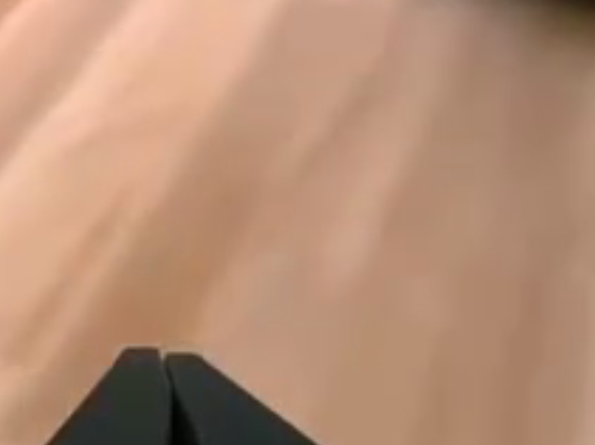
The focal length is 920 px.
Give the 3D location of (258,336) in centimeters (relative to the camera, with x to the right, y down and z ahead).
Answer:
(-1.4, 3.9, 31.6)

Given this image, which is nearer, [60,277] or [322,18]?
[60,277]

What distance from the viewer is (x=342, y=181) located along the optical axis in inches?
14.90

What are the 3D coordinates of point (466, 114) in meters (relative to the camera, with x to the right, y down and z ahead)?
(0.070, -0.047, 0.429)

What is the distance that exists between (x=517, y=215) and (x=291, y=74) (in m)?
0.110

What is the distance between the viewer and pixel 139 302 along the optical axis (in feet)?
1.019

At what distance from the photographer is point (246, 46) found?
42.1cm

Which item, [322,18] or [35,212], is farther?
[322,18]

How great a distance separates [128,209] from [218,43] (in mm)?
114

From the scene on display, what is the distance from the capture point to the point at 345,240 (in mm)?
357

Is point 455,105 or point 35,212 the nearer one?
point 35,212

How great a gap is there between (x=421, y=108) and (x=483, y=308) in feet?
0.351

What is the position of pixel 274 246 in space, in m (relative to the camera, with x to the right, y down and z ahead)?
(-0.010, 0.009, 0.346)

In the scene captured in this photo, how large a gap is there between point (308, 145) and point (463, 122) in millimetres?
76

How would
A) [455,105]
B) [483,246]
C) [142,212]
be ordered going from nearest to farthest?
[142,212] < [483,246] < [455,105]

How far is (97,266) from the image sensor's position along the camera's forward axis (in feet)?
1.034

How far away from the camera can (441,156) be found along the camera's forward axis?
0.405 m

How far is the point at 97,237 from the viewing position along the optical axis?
1.060ft

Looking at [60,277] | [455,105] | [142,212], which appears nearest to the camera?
[60,277]

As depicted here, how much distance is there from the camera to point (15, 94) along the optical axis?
35.9 cm

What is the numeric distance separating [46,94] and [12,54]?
0.028 metres

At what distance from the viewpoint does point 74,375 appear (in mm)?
283

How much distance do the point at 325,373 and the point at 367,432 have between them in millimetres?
24
